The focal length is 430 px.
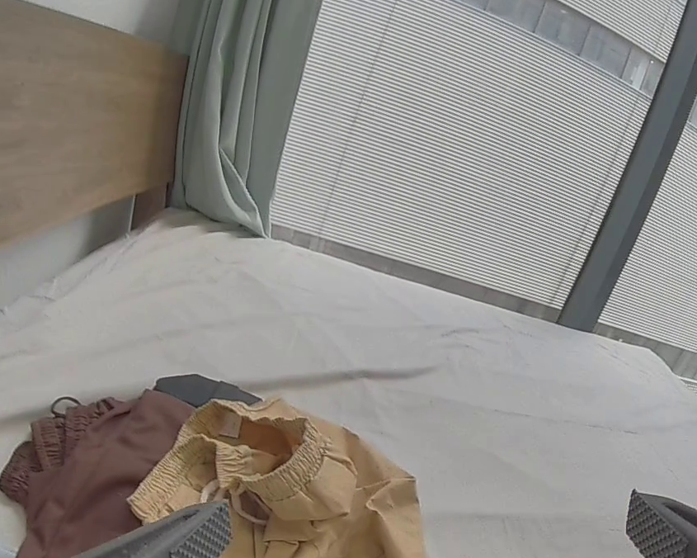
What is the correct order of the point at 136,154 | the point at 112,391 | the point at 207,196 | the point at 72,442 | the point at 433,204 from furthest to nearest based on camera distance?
1. the point at 433,204
2. the point at 207,196
3. the point at 136,154
4. the point at 112,391
5. the point at 72,442

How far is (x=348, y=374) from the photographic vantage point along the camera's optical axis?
0.782 meters

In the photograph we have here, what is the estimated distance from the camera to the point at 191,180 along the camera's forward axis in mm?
1263

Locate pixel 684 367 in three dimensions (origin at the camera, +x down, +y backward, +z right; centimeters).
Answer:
(42.5, -163.1, 159.2)

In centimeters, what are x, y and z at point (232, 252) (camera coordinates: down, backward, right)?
(-7.2, -117.5, -32.0)

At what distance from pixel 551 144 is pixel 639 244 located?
548 millimetres

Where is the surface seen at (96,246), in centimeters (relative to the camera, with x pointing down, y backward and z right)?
(-9.3, -114.0, -71.1)

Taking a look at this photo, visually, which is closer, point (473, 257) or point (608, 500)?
point (608, 500)

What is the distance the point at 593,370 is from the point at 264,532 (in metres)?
1.122

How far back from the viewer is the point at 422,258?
1.521 m

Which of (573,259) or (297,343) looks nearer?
(297,343)

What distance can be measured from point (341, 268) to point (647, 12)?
1531 millimetres

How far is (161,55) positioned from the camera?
3.376ft

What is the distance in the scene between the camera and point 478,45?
50.65 inches

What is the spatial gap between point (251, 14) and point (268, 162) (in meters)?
0.435

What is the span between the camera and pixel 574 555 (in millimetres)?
485

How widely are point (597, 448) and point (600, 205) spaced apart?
1097 mm

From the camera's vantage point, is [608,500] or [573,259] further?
[573,259]

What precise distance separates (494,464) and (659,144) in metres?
1.397

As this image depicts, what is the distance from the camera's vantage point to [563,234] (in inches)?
60.05

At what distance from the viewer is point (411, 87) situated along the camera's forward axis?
1.327m

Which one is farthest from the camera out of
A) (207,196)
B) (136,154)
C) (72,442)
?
(207,196)

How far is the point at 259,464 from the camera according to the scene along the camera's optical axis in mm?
441
